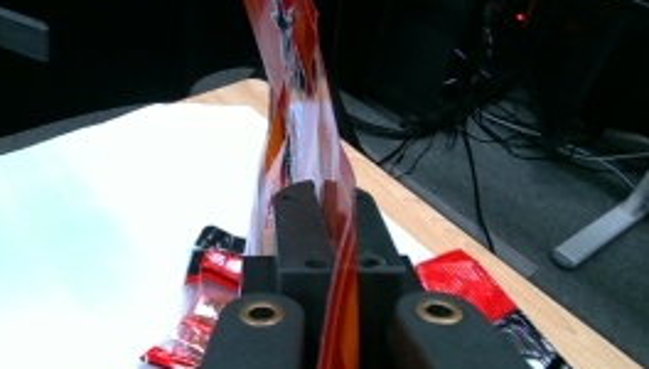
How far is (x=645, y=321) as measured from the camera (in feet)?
4.79

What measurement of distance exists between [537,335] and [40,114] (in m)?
1.50

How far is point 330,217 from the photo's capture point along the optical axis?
0.09 metres

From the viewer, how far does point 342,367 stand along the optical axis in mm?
73

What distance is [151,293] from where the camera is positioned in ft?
1.55

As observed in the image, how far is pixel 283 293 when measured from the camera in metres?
0.08

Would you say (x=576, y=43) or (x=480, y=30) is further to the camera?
(x=480, y=30)

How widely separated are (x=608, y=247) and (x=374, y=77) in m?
0.88

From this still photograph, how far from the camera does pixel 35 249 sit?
0.49 meters

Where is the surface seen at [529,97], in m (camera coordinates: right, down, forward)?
(0.795, -0.342, 2.173)

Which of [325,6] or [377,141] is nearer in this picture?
[325,6]

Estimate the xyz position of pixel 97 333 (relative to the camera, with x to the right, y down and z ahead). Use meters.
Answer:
(-0.193, 0.126, 0.435)

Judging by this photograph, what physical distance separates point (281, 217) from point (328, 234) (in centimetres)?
1.0

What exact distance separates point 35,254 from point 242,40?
132.6 cm

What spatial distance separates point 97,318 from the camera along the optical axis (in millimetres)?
445

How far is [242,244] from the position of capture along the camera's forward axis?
517mm

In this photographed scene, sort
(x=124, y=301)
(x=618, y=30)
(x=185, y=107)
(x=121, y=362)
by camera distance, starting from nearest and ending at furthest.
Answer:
1. (x=121, y=362)
2. (x=124, y=301)
3. (x=185, y=107)
4. (x=618, y=30)

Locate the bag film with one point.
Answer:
(296, 138)
